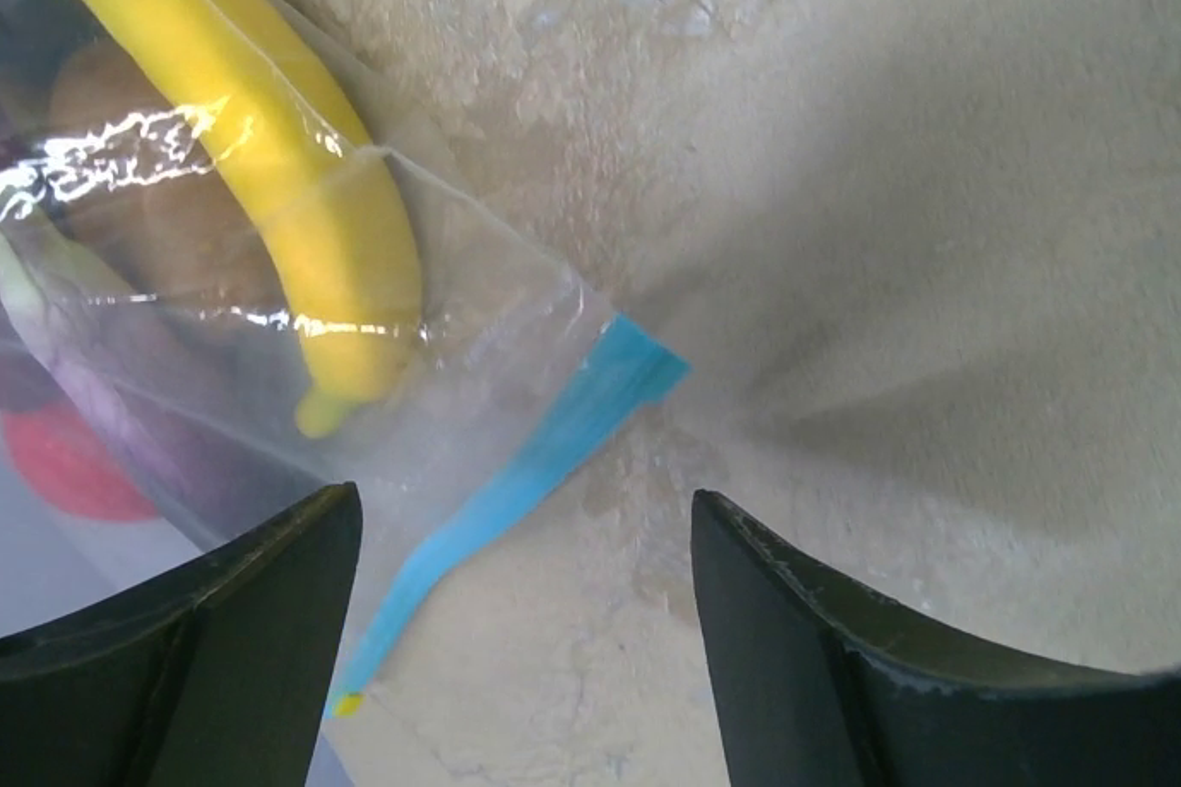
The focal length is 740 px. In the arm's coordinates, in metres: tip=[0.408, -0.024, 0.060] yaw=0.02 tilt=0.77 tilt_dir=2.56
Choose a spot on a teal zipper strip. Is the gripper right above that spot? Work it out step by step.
Teal zipper strip: pixel (629, 375)
Spot straight below the gripper: (648, 418)
Gap right in the picture ≈ -0.005 m
Gap up in the picture ≈ 0.011 m
Picture right, in the arm's axes = (cos(yaw), sin(yaw)) = (cos(0.02), sin(0.02)) = (1.000, 0.020)
Picture up, in the arm's axes = (-sin(yaw), cos(yaw)) = (-0.020, 1.000)
Move = gap right * picture right + gap up * picture up = -0.005 * (1.000, 0.020) + 0.011 * (-0.020, 1.000) = (-0.005, 0.011) m
Goal = tip + move = (0.408, -0.024) + (-0.005, 0.011) = (0.403, -0.013) m
Distance to move = sqrt((-0.005)^2 + 0.011^2) = 0.012 m
Lined up (within 0.02 m)? 0.012 < 0.02, so yes
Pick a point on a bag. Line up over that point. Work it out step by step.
Bag: pixel (216, 300)
Spot straight below the gripper: (648, 418)
Gap right in the picture ≈ -0.101 m
Gap up in the picture ≈ 0.023 m
Picture right, in the arm's axes = (cos(yaw), sin(yaw)) = (cos(0.02), sin(0.02)) = (1.000, 0.020)
Picture up, in the arm's axes = (-sin(yaw), cos(yaw)) = (-0.020, 1.000)
Move = gap right * picture right + gap up * picture up = -0.101 * (1.000, 0.020) + 0.023 * (-0.020, 1.000) = (-0.101, 0.021) m
Goal = tip + move = (0.408, -0.024) + (-0.101, 0.021) = (0.307, -0.003) m
Distance to move = sqrt((-0.101)^2 + 0.021^2) = 0.103 m
Lined up to begin with (within 0.02 m)? 0.103 >= 0.02, so no
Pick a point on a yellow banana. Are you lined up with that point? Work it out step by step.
Yellow banana: pixel (221, 52)
Spot straight below the gripper: (648, 418)
Gap right in the picture ≈ -0.094 m
Gap up in the picture ≈ 0.082 m
Picture right, in the arm's axes = (cos(yaw), sin(yaw)) = (cos(0.02), sin(0.02)) = (1.000, 0.020)
Picture up, in the arm's axes = (-sin(yaw), cos(yaw)) = (-0.020, 1.000)
Move = gap right * picture right + gap up * picture up = -0.094 * (1.000, 0.020) + 0.082 * (-0.020, 1.000) = (-0.096, 0.080) m
Goal = tip + move = (0.408, -0.024) + (-0.096, 0.080) = (0.312, 0.056) m
Distance to move = sqrt((-0.096)^2 + 0.080^2) = 0.125 m
Lined up (within 0.02 m)? 0.125 >= 0.02, so no
